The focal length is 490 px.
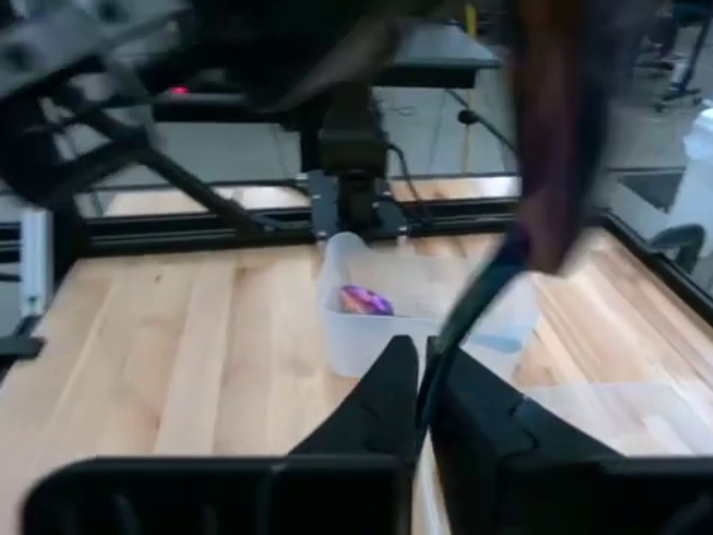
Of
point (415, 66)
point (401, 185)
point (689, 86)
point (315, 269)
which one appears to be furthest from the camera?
point (689, 86)

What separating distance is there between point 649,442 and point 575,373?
9.0 centimetres

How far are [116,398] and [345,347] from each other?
21.1cm

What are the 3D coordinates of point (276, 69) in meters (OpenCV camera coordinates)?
(-0.017, -0.044, 0.109)

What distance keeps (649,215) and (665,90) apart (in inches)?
103.84

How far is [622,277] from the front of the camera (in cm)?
61.7

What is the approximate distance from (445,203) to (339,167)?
0.211m

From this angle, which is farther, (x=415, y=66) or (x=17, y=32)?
(x=415, y=66)

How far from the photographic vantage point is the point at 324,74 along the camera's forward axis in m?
0.108

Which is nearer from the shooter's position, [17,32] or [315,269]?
[17,32]

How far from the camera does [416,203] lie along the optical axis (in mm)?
730

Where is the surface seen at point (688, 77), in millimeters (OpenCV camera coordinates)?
(3072, -1757, 4318)

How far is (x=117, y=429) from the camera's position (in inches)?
16.45

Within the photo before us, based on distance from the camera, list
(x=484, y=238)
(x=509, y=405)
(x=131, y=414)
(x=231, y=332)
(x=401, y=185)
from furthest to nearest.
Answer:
1. (x=401, y=185)
2. (x=484, y=238)
3. (x=231, y=332)
4. (x=131, y=414)
5. (x=509, y=405)

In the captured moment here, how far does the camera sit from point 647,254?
0.632m

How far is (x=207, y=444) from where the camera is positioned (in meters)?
0.407

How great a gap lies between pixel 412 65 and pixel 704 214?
188.0 cm

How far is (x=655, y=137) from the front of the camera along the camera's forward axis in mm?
3625

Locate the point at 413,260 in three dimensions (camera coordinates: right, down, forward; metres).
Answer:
(0.076, -0.009, 0.635)

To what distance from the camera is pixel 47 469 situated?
0.386 metres

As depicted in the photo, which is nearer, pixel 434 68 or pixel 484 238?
pixel 484 238

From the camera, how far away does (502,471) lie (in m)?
0.059

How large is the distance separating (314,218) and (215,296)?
17.6 cm
